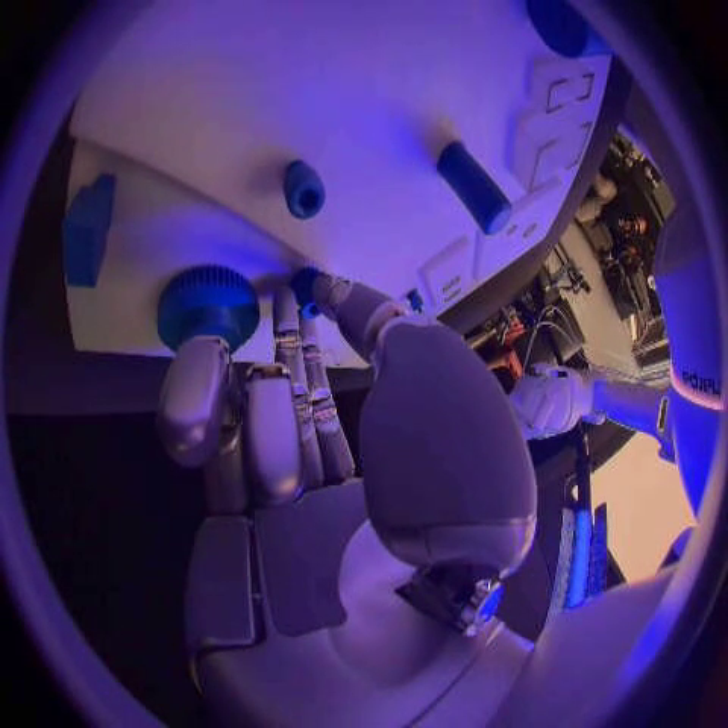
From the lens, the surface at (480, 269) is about 22.7 cm away.
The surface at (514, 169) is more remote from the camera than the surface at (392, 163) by 2.6 cm.
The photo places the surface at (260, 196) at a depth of 6.1 cm.
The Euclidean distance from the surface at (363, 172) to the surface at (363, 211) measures 2.0 cm.
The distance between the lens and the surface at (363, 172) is 7.2 cm.
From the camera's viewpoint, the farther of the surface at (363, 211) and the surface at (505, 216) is the surface at (363, 211).
